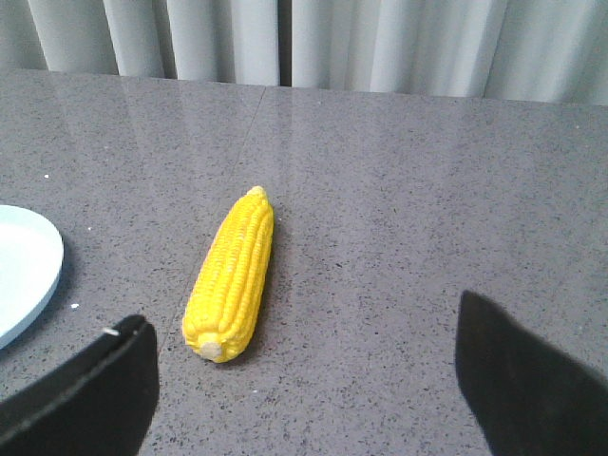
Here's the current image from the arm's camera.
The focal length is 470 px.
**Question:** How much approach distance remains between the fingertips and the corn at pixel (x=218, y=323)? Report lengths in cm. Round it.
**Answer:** approximately 16 cm

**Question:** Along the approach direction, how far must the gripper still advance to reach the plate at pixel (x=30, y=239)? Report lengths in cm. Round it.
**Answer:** approximately 28 cm

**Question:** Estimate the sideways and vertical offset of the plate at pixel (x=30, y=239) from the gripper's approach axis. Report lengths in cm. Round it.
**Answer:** left by 24 cm, down by 9 cm

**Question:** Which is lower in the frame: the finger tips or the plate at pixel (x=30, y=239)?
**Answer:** the finger tips

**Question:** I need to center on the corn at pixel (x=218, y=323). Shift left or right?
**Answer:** left

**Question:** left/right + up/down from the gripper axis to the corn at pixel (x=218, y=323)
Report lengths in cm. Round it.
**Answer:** left by 6 cm, down by 10 cm

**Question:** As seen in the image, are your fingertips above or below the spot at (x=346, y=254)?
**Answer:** below

